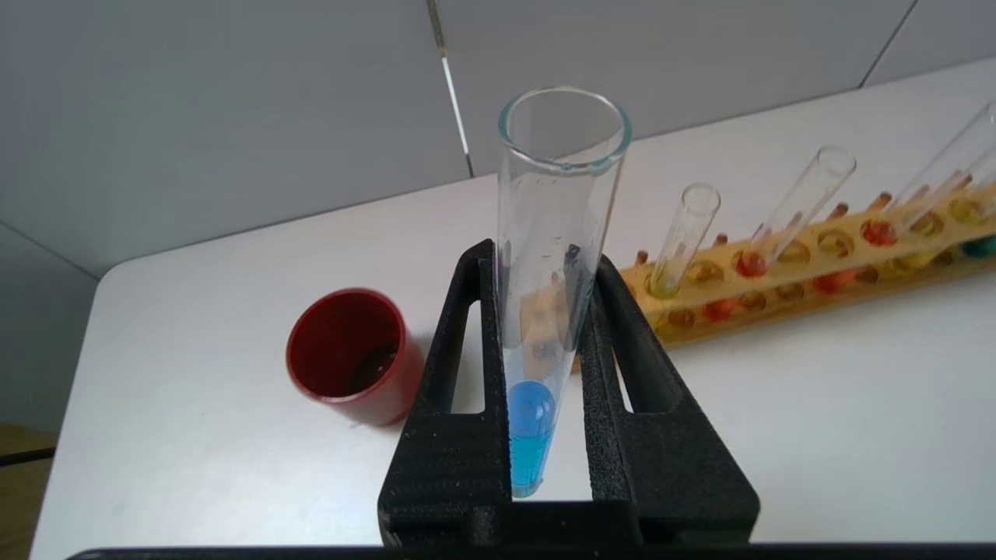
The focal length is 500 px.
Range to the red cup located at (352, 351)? Roughly 15.7 in.
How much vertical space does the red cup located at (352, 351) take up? It's 3.6 in tall.
